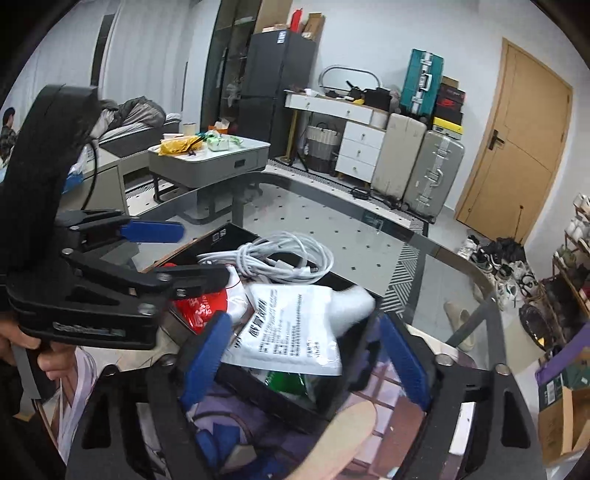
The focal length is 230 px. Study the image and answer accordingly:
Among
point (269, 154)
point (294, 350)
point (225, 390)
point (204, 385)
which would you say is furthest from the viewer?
point (269, 154)

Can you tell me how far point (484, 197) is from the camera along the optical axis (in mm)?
1683

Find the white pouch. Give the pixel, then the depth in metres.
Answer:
[295,325], 0.144 metres

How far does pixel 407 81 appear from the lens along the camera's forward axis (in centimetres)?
124.2

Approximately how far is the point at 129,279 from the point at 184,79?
360.6 cm

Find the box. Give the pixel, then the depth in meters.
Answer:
[280, 403], 0.115 meters

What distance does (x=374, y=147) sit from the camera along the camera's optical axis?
1669 mm

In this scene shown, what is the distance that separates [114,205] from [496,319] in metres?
1.04

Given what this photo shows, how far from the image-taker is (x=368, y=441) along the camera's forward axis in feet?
0.47

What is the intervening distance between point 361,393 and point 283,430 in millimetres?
82

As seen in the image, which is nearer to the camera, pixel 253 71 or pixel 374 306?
pixel 374 306

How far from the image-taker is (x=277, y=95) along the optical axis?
1.76m

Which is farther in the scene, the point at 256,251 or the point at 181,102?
the point at 181,102

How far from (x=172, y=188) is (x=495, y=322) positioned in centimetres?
177.0

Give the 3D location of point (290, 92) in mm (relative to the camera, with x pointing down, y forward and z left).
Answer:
(-1534, 1727, 146)

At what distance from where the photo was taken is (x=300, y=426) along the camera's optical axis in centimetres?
13.0

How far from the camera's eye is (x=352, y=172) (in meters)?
1.88

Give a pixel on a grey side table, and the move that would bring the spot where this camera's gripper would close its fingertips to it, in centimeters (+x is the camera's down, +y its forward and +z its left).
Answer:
(221, 163), offset (-49.6, 87.0, 41.9)

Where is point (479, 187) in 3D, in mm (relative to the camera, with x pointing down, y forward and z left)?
(-675, 1667, -1709)

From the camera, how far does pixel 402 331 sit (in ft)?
0.29
